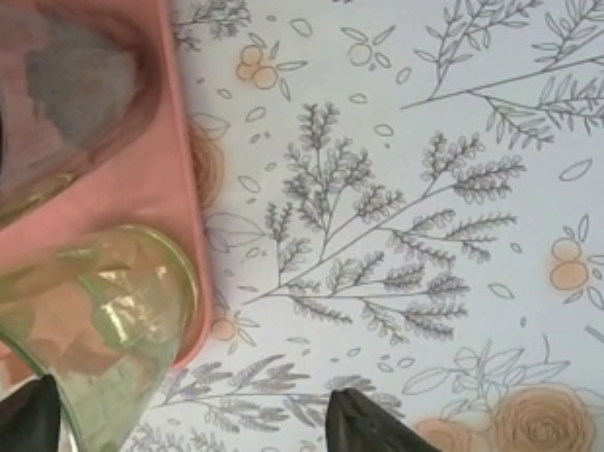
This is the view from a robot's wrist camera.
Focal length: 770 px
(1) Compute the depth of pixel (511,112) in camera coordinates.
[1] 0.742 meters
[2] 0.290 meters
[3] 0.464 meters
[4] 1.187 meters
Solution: 2
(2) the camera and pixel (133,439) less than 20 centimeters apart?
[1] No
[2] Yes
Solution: 1
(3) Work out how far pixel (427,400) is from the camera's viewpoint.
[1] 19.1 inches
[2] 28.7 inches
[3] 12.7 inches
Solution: 3
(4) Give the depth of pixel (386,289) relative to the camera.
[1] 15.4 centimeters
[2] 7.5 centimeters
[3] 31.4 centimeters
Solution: 3
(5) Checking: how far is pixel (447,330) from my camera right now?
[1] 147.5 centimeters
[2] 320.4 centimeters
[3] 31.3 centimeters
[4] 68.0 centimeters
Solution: 3
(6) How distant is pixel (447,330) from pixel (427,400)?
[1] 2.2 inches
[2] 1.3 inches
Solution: 2
